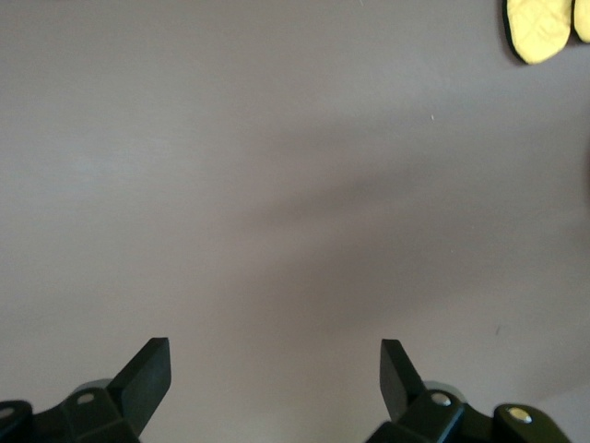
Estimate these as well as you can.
- Camera distance of the point at (434, 273) (inches)? Digits only.
= 22
- how far is the point at (245, 120) from the point at (370, 254) in real life
I need it in inches. Digits only.
= 10
- How far from the camera would you say the point at (262, 426) is (inches)? Digits only.
= 22
- Estimate the camera's range to the point at (370, 254). I need it in inches. Digits only.
= 21
- Quick check: how far is the point at (434, 273) from the point at (452, 91) (inches)? Digits only.
= 11
